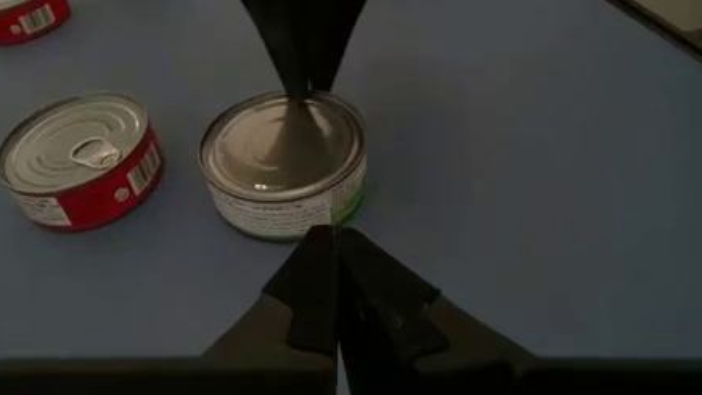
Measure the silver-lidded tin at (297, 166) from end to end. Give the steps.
True span ≈ 8.0 cm
Endpoints: (201, 166), (365, 166)
Span in pixels = 365 - 201 = 164 px
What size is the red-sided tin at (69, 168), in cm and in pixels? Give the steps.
True span ≈ 7.8 cm
Endpoints: (15, 196), (152, 127)
Span in pixels = √((152 - 15)² + (196 - 127)²) = 153 px
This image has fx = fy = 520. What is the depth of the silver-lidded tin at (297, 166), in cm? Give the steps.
Depth = focal length · true span / span in pixels = 520 · 8.0 / 164 = 25.4 cm
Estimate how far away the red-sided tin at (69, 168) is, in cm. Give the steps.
Depth = focal length · true span / span in pixels = 520 · 7.8 / 153 = 26.5 cm
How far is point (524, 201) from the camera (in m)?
0.261
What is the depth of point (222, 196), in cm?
25.4
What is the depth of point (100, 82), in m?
0.395
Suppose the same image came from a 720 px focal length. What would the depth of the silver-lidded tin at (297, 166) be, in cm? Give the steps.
Depth = focal length · true span / span in pixels = 720 · 8.0 / 164 = 35.1 cm
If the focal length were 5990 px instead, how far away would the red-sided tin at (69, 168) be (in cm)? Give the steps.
Depth = focal length · true span / span in pixels = 5990 · 7.8 / 153 = 305.4 cm
